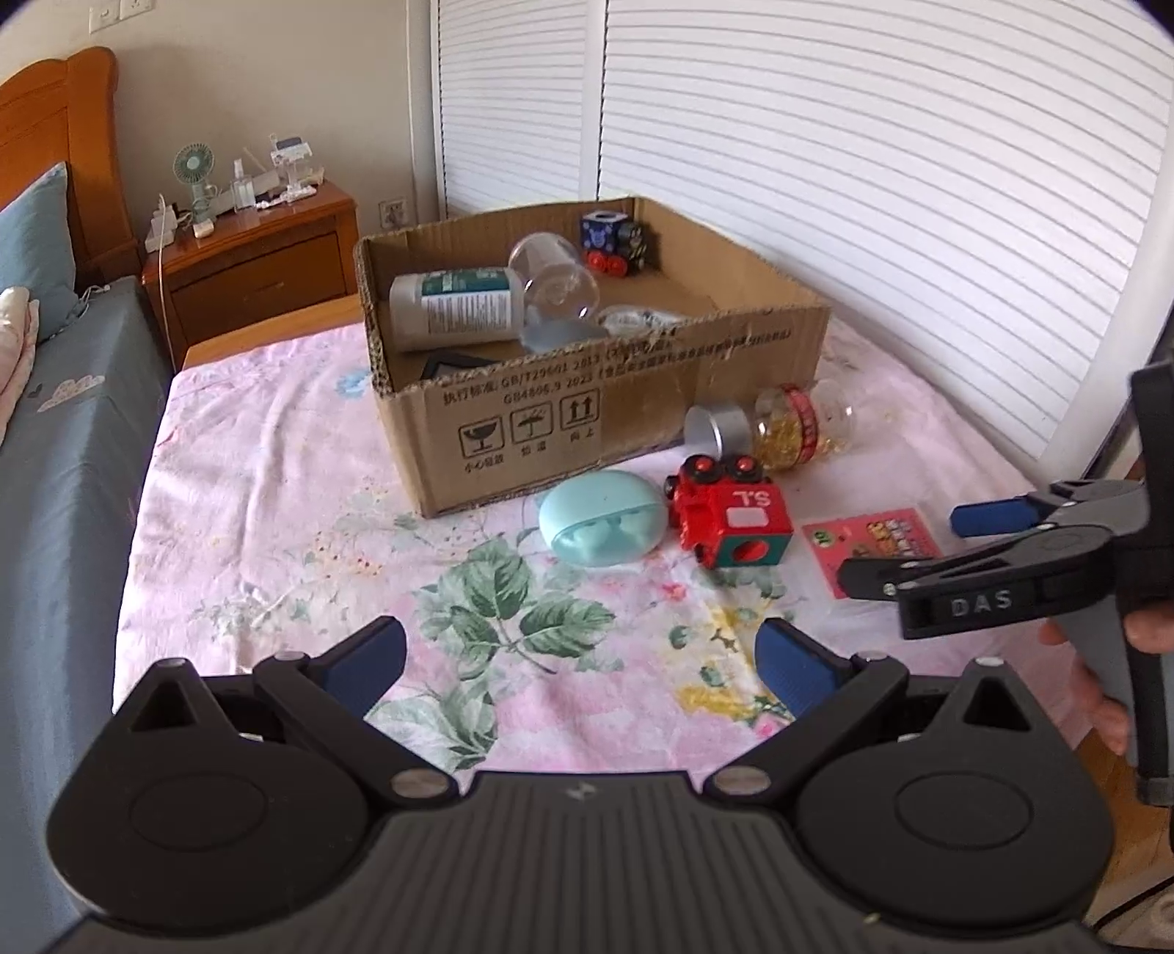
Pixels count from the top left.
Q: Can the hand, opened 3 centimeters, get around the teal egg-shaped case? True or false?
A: false
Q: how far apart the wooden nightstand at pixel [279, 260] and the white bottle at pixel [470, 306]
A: 90.0 centimeters
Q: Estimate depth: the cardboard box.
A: 24.2 centimeters
